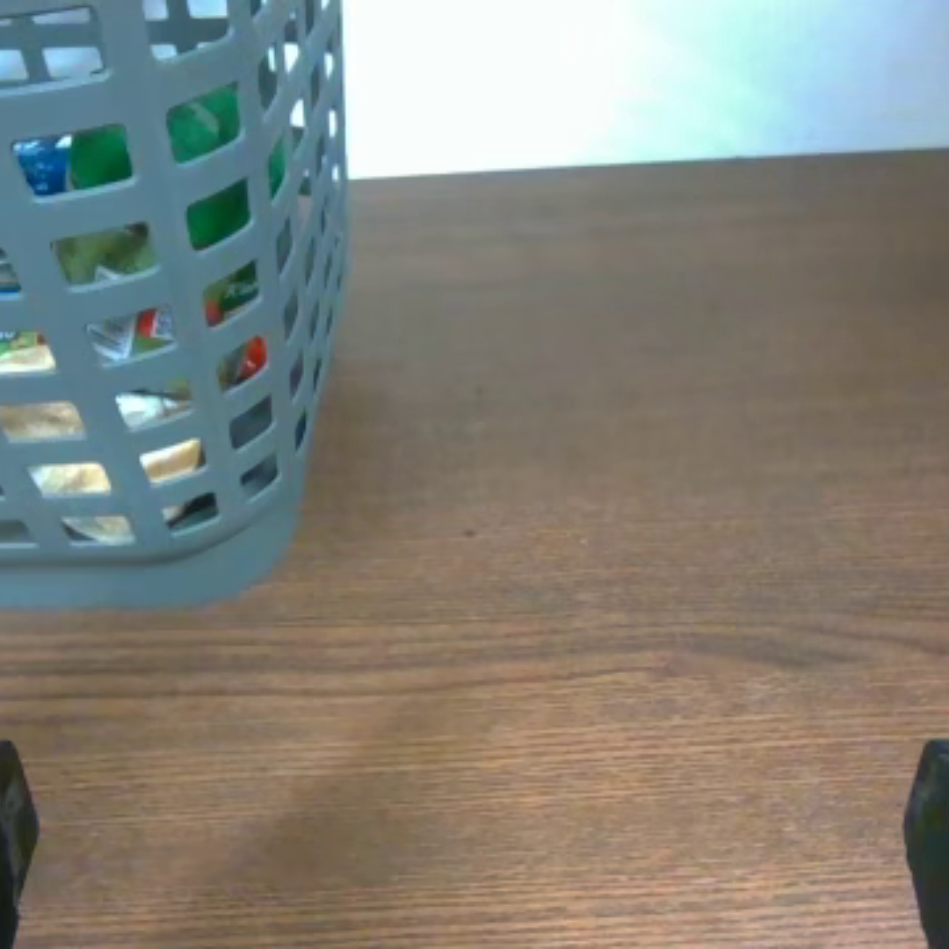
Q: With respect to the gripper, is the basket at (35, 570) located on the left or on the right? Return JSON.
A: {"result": "left"}
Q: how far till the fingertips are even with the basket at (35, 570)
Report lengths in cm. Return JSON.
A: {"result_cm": 18.2}
